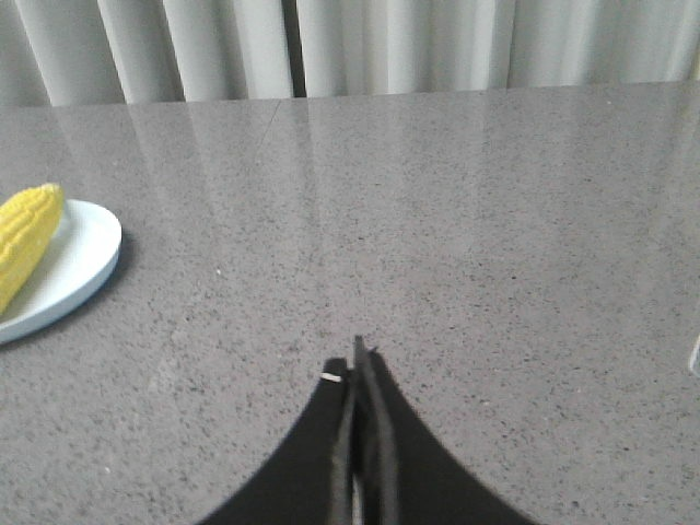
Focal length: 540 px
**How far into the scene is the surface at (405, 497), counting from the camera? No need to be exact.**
Roughly 0.07 metres

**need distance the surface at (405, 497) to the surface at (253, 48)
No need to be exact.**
Roughly 0.73 metres

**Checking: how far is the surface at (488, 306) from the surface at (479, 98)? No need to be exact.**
Roughly 0.41 metres

